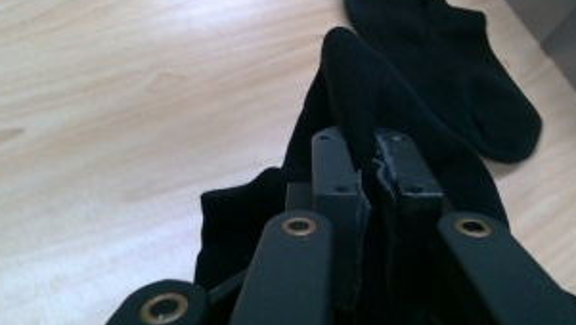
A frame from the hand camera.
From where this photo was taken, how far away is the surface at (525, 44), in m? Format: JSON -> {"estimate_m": 0.288}
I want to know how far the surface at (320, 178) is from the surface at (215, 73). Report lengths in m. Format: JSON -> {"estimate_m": 0.173}
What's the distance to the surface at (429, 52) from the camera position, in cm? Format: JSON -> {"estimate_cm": 26.4}
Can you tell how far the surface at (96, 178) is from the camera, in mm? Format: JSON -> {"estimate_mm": 210}
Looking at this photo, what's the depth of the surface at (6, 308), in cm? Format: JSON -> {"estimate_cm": 18.3}
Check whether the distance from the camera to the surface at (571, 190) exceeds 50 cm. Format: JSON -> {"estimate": false}
